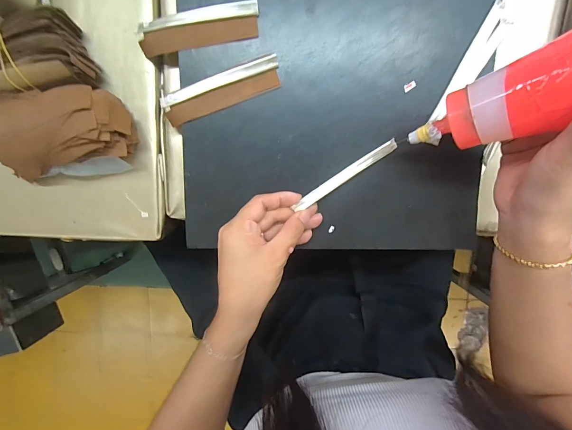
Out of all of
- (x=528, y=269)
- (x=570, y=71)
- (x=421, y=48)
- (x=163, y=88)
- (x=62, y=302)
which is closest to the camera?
(x=570, y=71)

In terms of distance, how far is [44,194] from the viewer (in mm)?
324

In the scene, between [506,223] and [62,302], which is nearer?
[506,223]

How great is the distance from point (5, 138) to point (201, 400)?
11.96 inches

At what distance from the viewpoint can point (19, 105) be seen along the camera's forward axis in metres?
0.266

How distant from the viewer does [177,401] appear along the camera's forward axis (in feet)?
0.915

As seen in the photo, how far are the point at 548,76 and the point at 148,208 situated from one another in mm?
353

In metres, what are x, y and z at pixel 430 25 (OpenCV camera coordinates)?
(0.132, -0.174, 0.282)

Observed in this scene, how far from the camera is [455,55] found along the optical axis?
0.287 meters

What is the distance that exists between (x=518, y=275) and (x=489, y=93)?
163 mm

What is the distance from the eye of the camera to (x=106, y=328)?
1.173 m

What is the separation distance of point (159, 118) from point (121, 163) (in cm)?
6.3

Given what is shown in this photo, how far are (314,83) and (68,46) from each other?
0.745ft

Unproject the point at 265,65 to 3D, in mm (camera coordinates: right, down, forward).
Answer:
(-21, -144, 289)

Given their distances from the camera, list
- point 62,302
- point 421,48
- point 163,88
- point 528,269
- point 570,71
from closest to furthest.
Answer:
point 570,71 → point 528,269 → point 421,48 → point 163,88 → point 62,302

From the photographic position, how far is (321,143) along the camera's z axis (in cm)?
30.1

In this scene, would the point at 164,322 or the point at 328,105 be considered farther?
the point at 164,322

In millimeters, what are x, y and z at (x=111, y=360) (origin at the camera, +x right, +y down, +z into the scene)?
(-741, 619, 1216)

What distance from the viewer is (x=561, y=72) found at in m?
0.183

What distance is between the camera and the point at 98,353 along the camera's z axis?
3.882 feet

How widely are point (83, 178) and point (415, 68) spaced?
362 mm

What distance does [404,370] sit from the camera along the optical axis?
355 mm

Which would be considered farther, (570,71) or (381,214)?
(381,214)
